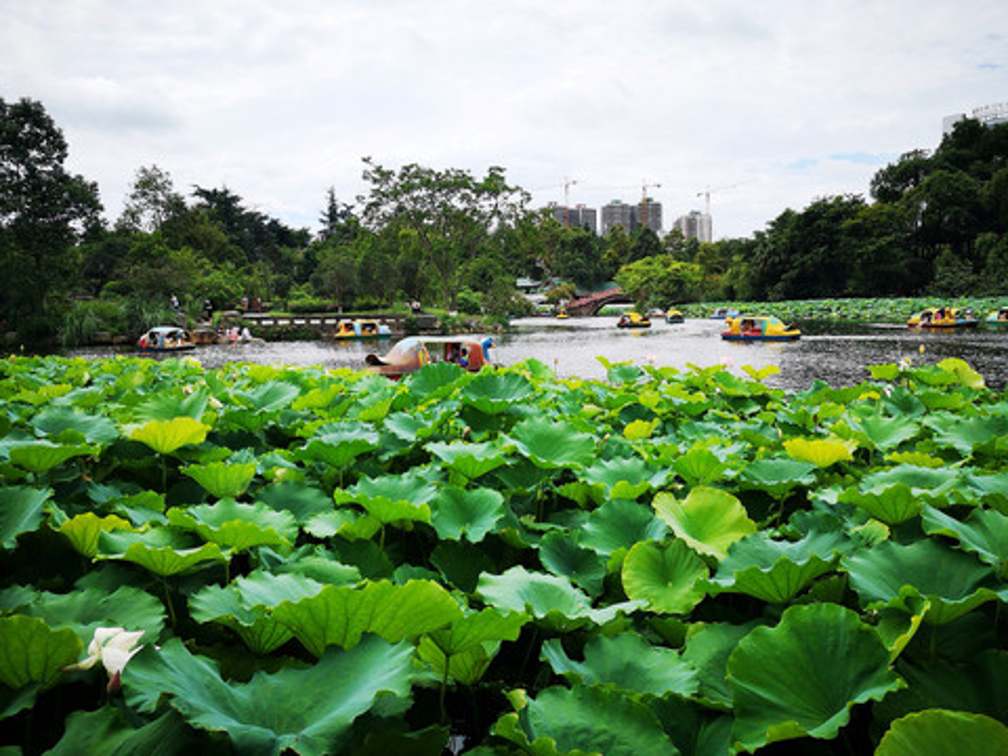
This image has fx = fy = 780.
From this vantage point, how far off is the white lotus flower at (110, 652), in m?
1.455 meters from the camera.

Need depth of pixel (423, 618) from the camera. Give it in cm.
142.1 centimeters.

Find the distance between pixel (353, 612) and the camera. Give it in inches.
About 55.6 inches.

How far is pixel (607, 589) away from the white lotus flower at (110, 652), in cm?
It comes to 121.9 centimeters.

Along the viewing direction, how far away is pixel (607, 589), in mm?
Somewhere near 2129 millimeters.

